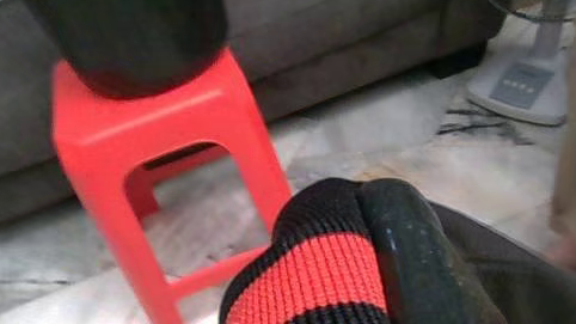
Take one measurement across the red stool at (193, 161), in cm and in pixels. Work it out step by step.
Actual span: about 27.3 cm
Edge pixels: (90, 213), (265, 126)
Apparent span = sqrt((265 - 90)^2 + (213 - 126)^2) = 195 px
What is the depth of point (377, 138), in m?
1.13
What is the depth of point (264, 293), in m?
0.06
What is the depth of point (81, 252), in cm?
107.1
